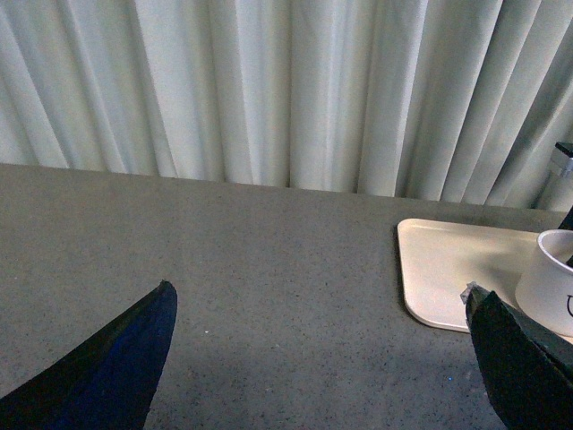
> Range to pixel (x=451, y=378)?
[1] 72 centimetres
[2] 34 centimetres
[3] 8 centimetres
[4] 17 centimetres
2
> what's the real distance pixel (x=243, y=129) to pixel (x=451, y=378)
[1] 49 centimetres
[2] 78 centimetres
[3] 31 centimetres
[4] 20 centimetres
1
> Please tell me the depth of pixel (x=364, y=314) as seen from the camera.
[1] 42 centimetres
[2] 60 centimetres
[3] 29 centimetres
[4] 20 centimetres
1
> Looking at this photo, what's the depth of pixel (x=553, y=76)?
[1] 53 centimetres
[2] 93 centimetres
1
> Please tell me the depth of pixel (x=243, y=406) as seen from the camera.
[1] 32 centimetres
[2] 59 centimetres
[3] 17 centimetres
1
> Depth of pixel (x=403, y=358) from the viewer?
[1] 66 centimetres
[2] 120 centimetres
[3] 218 centimetres
[4] 36 centimetres
4
